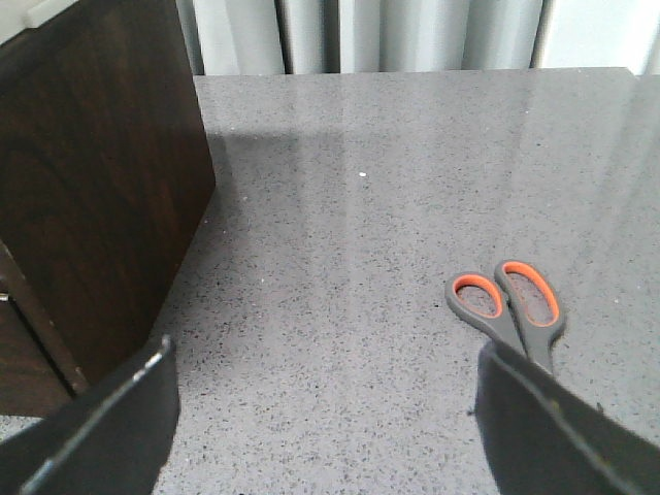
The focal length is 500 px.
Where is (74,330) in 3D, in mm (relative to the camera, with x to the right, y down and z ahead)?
(-135, 49, 266)

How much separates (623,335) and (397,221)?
19.2 centimetres

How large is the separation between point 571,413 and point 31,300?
23.5cm

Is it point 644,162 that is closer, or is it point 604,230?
point 604,230

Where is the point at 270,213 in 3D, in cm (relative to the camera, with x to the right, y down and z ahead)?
(-5.8, -2.1, 46.3)

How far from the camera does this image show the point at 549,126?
560 mm

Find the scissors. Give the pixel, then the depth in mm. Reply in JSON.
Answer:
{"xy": [512, 303], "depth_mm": 361}

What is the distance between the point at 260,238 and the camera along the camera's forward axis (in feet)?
1.434

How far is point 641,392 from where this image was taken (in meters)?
0.314

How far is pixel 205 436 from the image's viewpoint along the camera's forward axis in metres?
0.302

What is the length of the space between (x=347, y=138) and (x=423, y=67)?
21.4 cm

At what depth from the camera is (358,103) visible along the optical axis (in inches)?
24.48

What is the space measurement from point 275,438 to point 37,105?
21.6 cm

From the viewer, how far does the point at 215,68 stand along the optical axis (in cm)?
70.6

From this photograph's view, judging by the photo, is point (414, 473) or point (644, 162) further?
point (644, 162)

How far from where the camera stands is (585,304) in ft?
1.208

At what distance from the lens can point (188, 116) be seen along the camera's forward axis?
16.36 inches

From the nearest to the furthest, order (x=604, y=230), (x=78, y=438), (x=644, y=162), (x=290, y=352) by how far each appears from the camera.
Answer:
(x=78, y=438) < (x=290, y=352) < (x=604, y=230) < (x=644, y=162)
